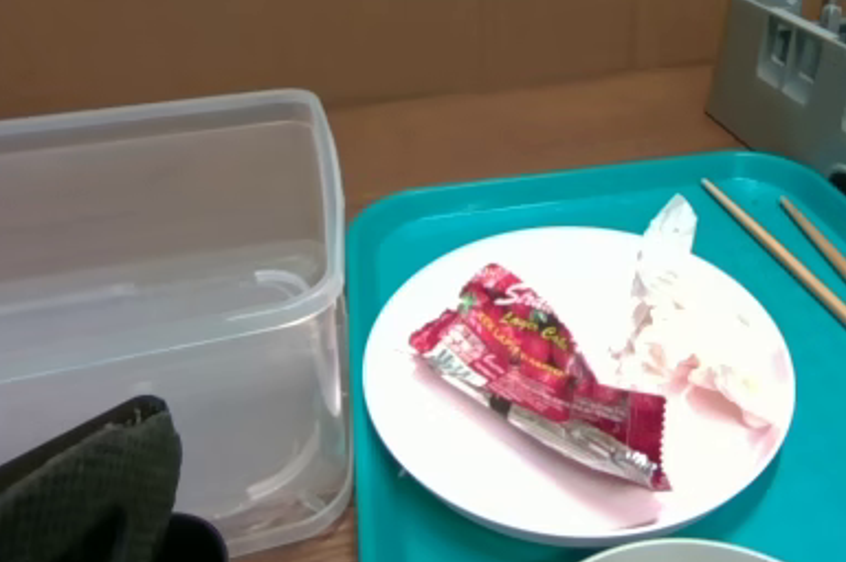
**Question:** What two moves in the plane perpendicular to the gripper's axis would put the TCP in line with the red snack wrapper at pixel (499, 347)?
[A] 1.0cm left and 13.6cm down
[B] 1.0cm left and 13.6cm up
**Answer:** A

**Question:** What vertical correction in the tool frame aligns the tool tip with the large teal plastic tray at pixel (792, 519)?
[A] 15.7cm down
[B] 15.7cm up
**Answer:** A

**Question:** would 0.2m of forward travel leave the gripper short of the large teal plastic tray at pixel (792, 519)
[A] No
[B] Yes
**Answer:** A

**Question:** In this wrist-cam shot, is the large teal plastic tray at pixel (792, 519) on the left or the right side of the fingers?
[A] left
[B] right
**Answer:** B

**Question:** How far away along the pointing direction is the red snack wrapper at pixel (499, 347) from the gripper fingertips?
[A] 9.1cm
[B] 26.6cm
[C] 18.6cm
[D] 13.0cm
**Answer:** C

